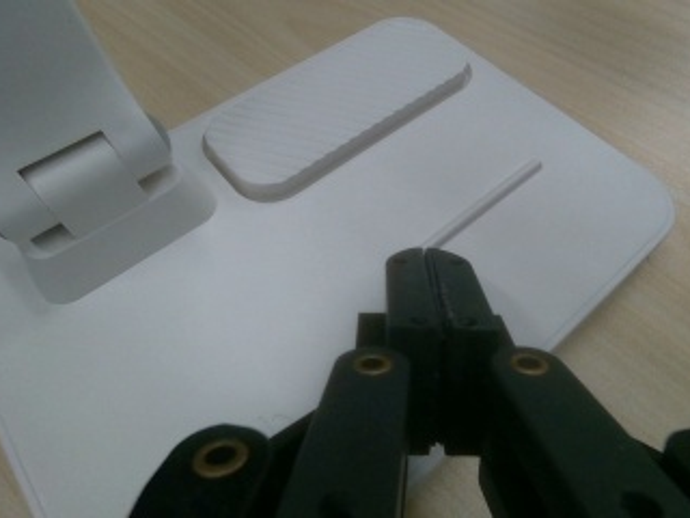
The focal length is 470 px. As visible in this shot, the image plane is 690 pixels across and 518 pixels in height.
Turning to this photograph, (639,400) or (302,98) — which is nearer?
(639,400)

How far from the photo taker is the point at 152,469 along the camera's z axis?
0.097 meters

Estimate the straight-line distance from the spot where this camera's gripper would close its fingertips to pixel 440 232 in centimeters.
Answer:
2.0

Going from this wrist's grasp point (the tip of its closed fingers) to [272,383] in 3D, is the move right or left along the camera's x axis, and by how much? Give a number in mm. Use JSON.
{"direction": "left", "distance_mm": 33}

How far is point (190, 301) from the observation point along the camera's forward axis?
0.117 meters

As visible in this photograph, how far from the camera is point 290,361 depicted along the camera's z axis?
0.351 ft

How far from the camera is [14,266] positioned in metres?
0.125

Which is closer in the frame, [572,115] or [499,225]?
[499,225]

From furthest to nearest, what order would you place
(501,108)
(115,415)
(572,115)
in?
(572,115)
(501,108)
(115,415)

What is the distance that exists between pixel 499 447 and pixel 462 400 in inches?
0.44

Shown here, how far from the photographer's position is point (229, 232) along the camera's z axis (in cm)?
12.7

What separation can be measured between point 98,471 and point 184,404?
2.0cm

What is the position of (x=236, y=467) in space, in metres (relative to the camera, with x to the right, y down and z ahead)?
(-0.012, 0.024, 0.055)

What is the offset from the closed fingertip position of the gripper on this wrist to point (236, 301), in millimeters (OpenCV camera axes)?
(-44, 4, 5)

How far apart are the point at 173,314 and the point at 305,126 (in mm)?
65

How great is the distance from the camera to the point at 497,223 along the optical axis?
0.407 feet

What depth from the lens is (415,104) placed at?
14.4cm

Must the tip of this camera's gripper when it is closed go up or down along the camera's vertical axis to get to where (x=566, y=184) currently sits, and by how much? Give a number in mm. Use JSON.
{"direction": "up", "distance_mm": 28}

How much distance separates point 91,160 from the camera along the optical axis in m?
0.105

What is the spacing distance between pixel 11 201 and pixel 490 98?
0.130m

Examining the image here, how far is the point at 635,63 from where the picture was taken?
179 millimetres

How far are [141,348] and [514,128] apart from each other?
120mm

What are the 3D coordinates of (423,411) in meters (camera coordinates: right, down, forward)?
(0.013, 0.025, 0.075)

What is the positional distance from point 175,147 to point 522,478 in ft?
0.421

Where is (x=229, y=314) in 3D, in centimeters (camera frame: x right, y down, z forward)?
(-2.7, 1.3, 11.4)

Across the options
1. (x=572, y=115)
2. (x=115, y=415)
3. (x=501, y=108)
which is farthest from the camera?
(x=572, y=115)

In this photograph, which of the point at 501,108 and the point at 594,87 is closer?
the point at 501,108
